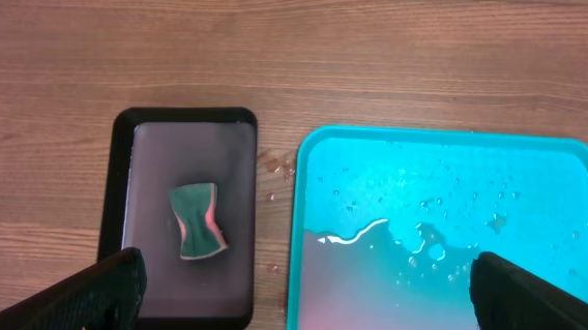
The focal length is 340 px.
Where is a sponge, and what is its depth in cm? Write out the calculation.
Location: (190, 198)
Edge pixels: (191, 184), (205, 256)
Size in pixels = √((205 − 191)² + (256 − 184)²) = 73 px
Real size ≈ 8.9 cm
Distance from the camera = focal length × real size ÷ size in pixels = 340 × 8.9 ÷ 73 = 41.5 cm
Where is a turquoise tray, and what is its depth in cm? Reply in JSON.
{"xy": [418, 198], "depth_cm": 44.8}
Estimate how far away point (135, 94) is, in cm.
48.1
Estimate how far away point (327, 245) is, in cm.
43.4
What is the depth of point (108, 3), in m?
0.513
